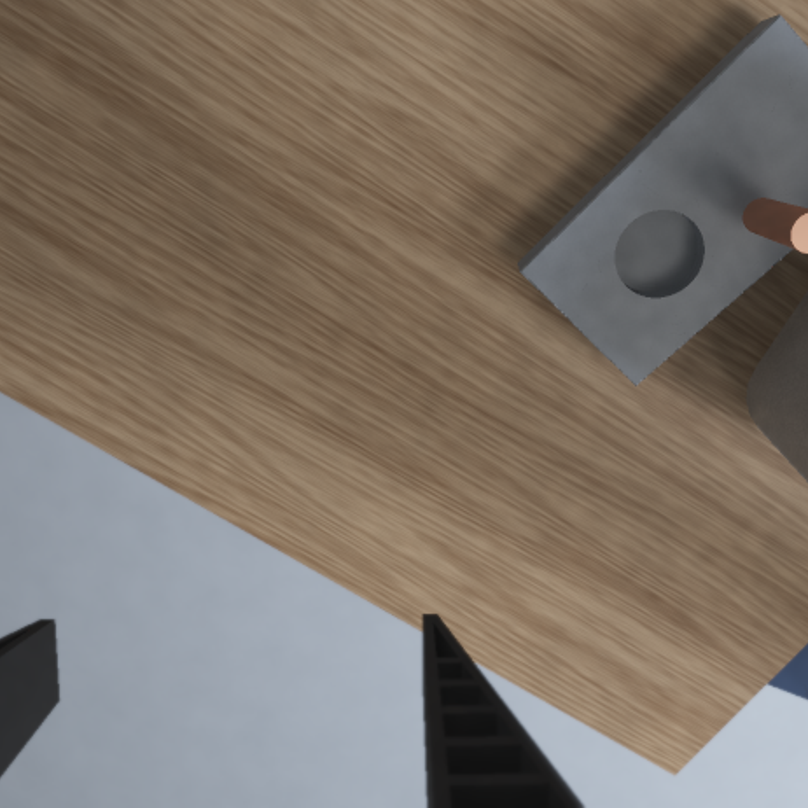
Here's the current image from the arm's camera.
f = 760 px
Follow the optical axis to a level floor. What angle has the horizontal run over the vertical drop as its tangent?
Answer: 21 deg.
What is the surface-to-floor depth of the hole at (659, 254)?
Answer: 0.8 cm.
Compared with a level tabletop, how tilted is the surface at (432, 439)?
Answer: 0 deg.
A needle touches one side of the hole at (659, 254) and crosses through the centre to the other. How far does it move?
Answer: 2.6 cm.
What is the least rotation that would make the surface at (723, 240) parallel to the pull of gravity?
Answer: 90 deg.
